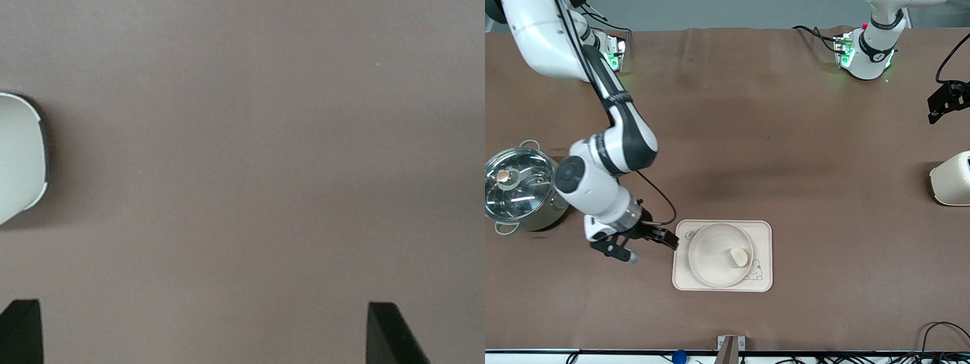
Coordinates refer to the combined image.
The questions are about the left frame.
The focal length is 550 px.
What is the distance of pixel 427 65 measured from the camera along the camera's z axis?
1.964 ft

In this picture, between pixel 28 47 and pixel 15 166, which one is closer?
pixel 15 166

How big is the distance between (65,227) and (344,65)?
370 mm

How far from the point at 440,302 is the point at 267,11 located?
0.390 metres

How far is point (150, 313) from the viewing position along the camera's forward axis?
0.672 m

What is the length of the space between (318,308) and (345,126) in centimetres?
21.8

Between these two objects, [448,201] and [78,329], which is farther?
[78,329]

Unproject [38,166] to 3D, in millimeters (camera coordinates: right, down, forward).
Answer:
(-221, -18, 599)

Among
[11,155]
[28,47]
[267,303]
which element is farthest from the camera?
[267,303]

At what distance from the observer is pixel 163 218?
645mm

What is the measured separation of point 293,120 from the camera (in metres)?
0.616

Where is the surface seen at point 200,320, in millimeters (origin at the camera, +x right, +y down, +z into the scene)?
(-50, 162, 673)

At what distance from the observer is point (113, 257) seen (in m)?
0.657

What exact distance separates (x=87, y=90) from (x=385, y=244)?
15.04 inches

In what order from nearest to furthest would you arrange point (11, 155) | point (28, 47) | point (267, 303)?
point (11, 155), point (28, 47), point (267, 303)

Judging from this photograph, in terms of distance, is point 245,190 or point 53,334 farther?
point 53,334

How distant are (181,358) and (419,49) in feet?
1.489

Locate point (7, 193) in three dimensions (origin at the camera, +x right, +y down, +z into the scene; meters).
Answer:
(-0.228, 0.011, 0.538)

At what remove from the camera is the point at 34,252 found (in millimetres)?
658

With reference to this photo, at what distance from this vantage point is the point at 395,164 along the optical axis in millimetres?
625

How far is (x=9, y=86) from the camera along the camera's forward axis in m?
0.612

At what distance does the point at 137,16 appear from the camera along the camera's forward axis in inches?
23.30

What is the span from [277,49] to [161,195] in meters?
0.212
